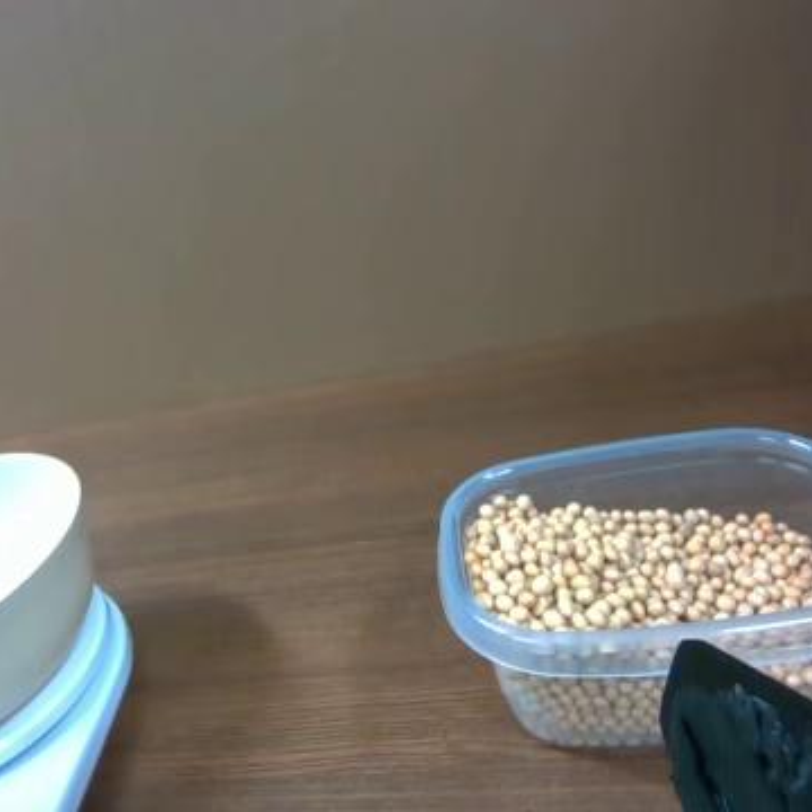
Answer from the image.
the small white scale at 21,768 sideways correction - Left by 122 mm
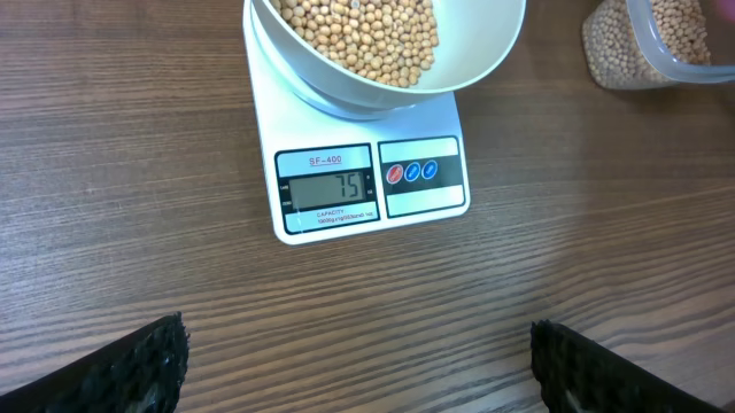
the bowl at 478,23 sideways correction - Right by 74 mm
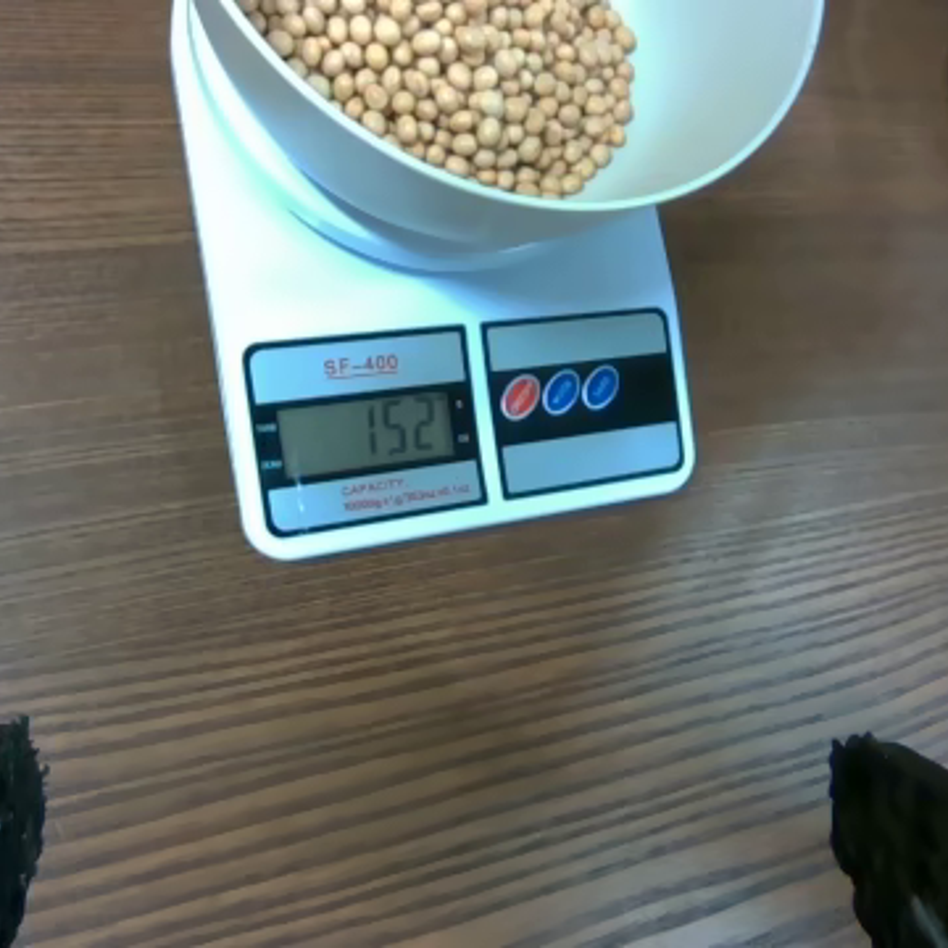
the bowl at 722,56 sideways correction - Right by 76 mm
